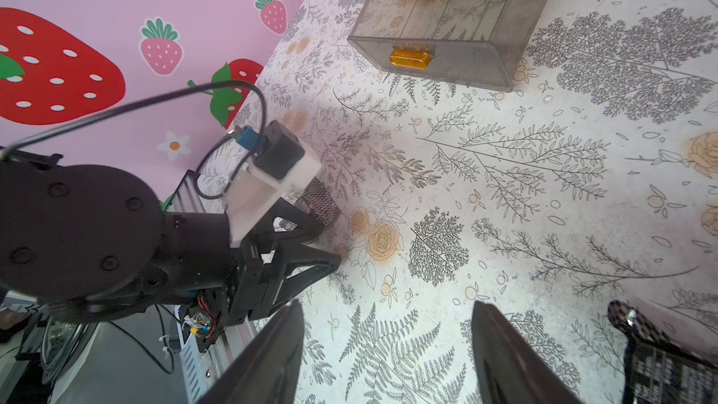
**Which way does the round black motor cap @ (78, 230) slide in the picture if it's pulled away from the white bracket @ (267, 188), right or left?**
Left.

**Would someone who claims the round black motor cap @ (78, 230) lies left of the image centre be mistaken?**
No.

